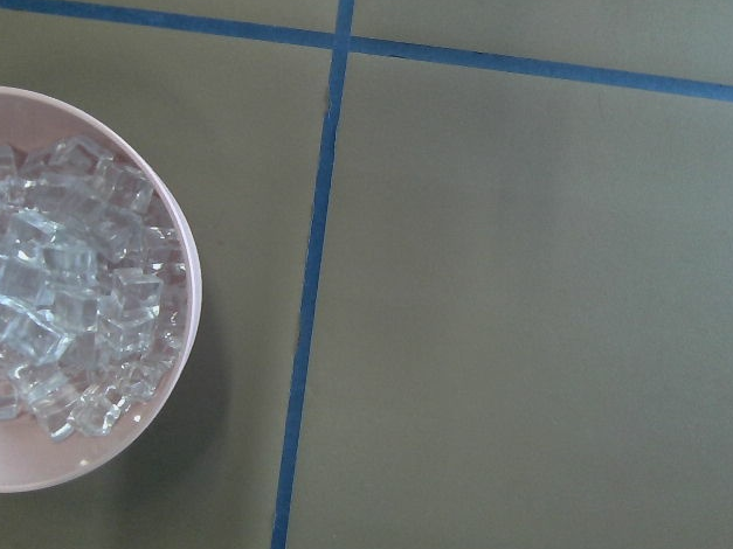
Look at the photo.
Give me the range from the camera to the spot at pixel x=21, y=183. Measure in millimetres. Around 310 millimetres
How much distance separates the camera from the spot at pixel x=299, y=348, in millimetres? Around 364 millimetres
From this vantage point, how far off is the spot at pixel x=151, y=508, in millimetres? Around 369 millimetres
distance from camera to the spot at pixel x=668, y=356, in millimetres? Around 363 millimetres
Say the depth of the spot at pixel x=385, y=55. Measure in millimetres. Around 352 millimetres
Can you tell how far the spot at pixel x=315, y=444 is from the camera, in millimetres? Around 367 millimetres
